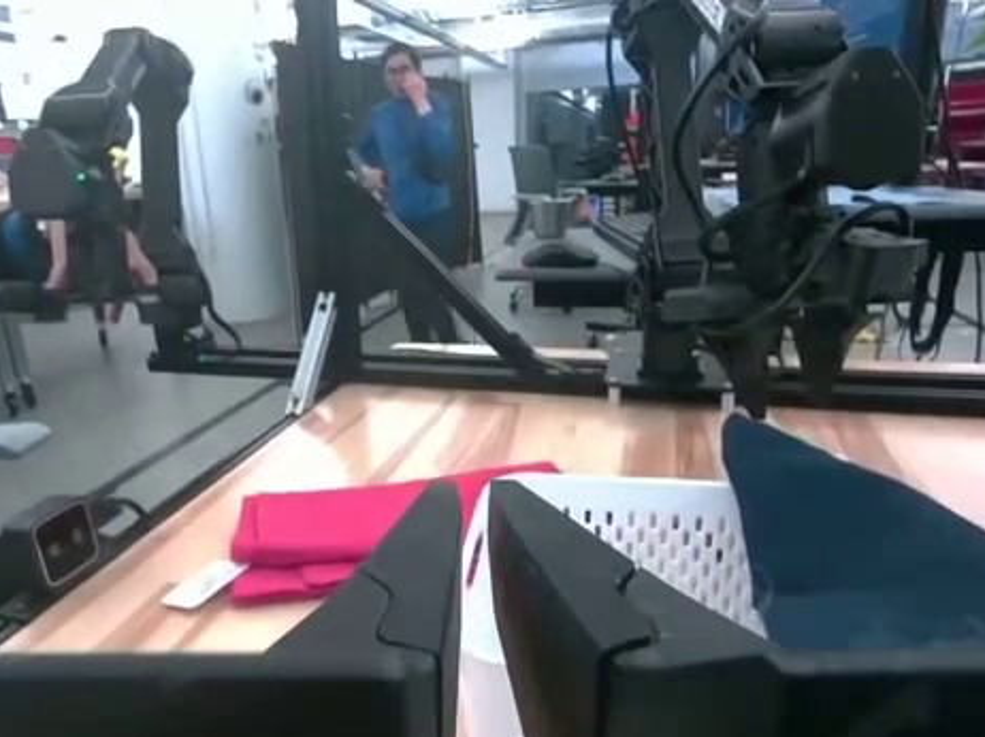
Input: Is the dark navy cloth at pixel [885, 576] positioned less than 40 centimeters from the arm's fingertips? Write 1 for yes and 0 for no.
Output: 1
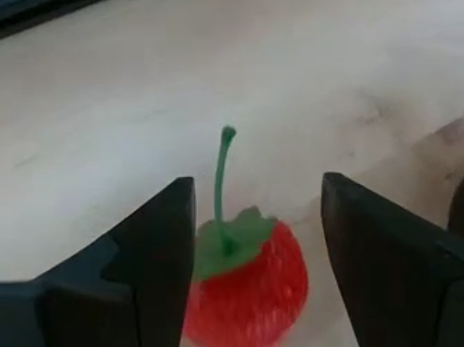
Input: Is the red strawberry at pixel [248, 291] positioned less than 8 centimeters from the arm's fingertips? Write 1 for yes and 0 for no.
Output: 1
